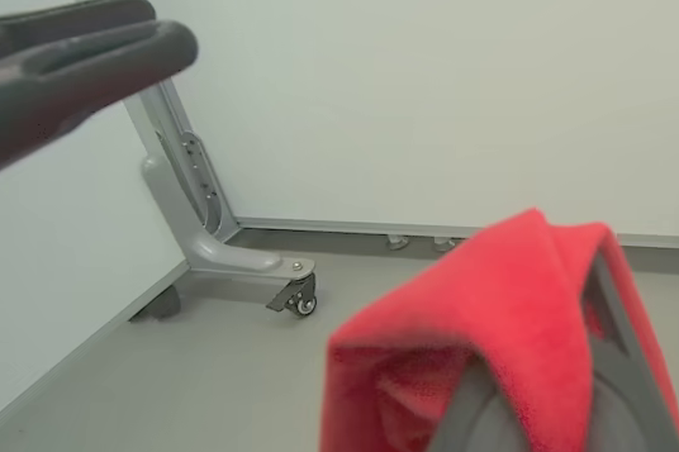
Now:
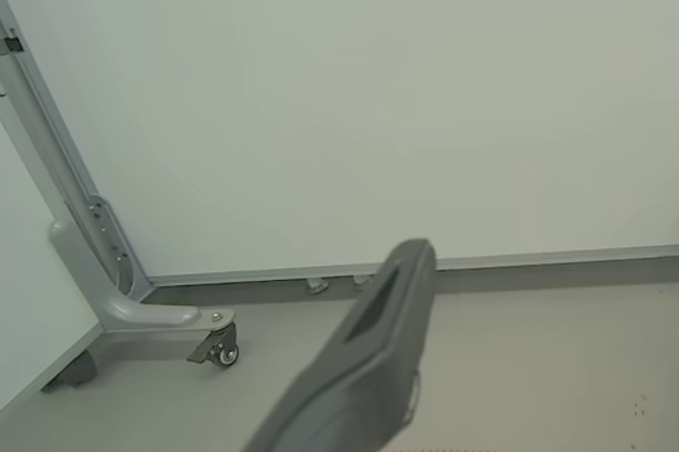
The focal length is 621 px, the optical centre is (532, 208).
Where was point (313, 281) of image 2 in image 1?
[393, 238]
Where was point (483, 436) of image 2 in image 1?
hidden
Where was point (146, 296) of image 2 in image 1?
[231, 237]
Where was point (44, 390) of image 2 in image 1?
[131, 321]
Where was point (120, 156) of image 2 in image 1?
[214, 96]
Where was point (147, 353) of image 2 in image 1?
[230, 294]
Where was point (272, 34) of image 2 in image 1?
out of view
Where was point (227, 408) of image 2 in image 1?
[301, 359]
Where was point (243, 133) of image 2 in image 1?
[335, 82]
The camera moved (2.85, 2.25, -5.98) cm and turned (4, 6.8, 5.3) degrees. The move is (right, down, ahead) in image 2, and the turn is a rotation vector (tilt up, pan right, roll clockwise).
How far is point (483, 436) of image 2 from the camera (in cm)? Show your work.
Match in image 1: hidden, so can't triangulate
Estimated depth ≈ 74.0 cm
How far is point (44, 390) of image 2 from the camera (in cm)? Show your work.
Match in image 1: (131, 321)
Lens distortion: too large to triangulate
Estimated depth ≈ 95.0 cm
